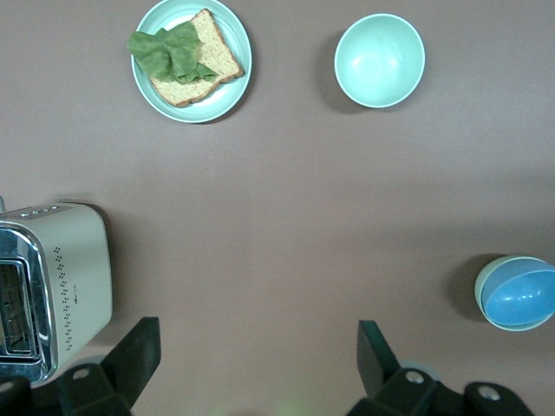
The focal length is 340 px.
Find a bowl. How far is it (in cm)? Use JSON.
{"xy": [380, 55], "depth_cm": 54.5}
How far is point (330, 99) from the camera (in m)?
0.57
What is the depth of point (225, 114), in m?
0.58
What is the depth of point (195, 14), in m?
0.55
